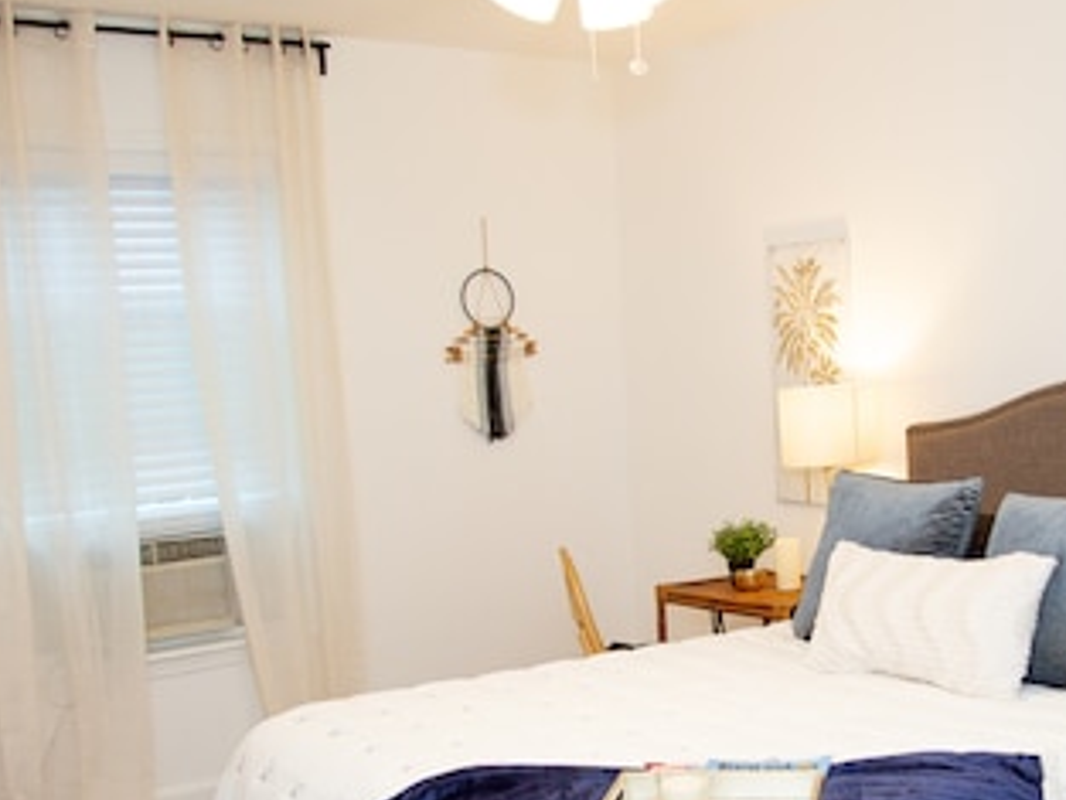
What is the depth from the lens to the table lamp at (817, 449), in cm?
437.5
